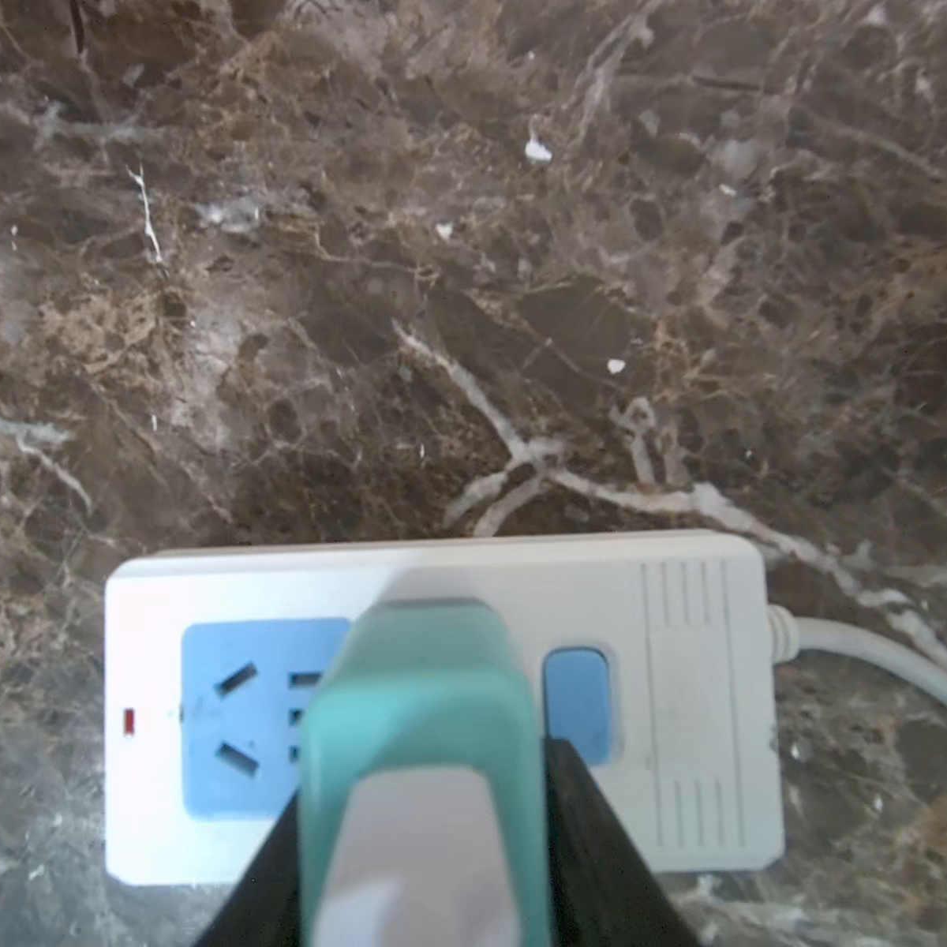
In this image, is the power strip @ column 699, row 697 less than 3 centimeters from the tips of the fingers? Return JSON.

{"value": false}

